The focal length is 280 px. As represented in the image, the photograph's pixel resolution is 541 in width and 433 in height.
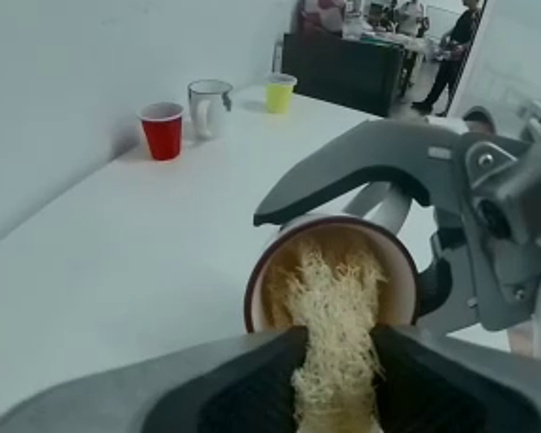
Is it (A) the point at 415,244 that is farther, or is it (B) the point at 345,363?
(A) the point at 415,244

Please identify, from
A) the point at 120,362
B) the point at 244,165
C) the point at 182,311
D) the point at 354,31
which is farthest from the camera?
the point at 354,31

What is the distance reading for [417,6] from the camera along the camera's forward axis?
281.1 cm

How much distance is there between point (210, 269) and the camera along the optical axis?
0.322 m

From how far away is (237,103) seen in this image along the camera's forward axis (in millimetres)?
681

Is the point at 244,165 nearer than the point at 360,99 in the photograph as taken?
Yes

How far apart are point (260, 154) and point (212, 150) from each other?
0.084 metres

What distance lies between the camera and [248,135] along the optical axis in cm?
55.8

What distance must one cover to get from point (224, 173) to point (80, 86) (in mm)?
248

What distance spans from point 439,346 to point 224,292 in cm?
25.5

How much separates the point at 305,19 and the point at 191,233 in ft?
2.992

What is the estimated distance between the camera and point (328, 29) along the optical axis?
868 mm

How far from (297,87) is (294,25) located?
0.848ft

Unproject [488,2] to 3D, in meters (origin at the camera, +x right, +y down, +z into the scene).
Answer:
(1.544, -1.610, 1.386)

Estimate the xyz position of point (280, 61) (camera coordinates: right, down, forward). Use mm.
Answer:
(19, -515, 883)

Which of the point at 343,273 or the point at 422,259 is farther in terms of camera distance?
the point at 422,259

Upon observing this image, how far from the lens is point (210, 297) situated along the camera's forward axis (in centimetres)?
29.5

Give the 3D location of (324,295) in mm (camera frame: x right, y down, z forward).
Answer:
(21, 32, 112)

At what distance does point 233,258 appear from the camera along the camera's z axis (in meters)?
0.335

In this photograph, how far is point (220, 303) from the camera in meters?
0.291

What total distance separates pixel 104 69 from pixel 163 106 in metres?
0.109

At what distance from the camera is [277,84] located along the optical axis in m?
0.610

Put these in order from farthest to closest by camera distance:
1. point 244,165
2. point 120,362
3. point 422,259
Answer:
point 244,165, point 422,259, point 120,362
